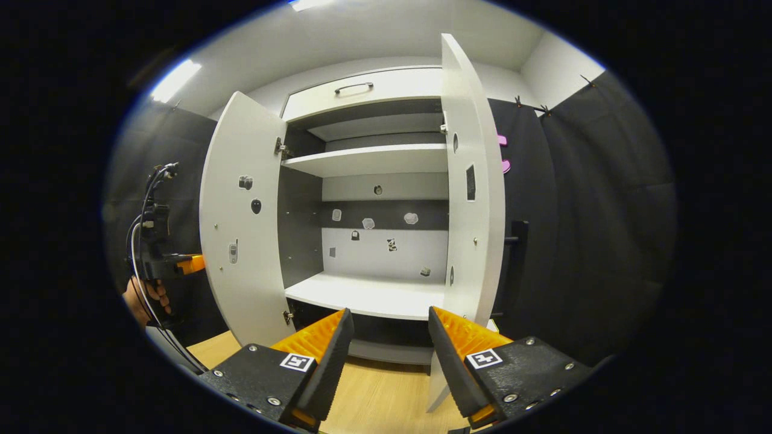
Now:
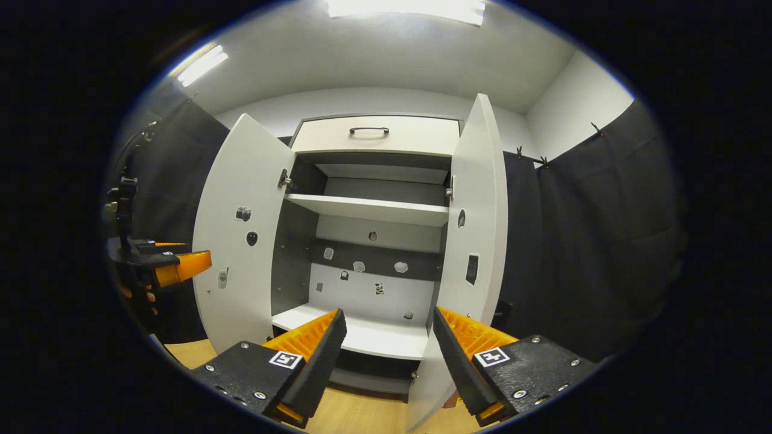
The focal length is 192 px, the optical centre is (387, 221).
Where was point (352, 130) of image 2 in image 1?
[337, 90]
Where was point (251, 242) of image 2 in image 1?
[255, 210]
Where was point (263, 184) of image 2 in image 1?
[260, 152]
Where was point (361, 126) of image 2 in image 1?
[345, 85]
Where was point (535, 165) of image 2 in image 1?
[537, 113]
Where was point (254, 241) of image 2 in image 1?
[258, 208]
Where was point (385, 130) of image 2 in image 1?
[369, 84]
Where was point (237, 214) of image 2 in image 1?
[240, 184]
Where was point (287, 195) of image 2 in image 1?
[284, 161]
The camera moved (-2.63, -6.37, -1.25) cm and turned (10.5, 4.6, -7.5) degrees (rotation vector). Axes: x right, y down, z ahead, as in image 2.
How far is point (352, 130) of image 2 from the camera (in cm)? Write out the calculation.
In image 1: (337, 90)
Lens distortion: too large to triangulate
Estimated depth ≈ 47.7 cm
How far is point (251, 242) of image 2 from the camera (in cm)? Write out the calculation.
In image 1: (255, 210)
Lens distortion: too large to triangulate
Estimated depth ≈ 37.5 cm
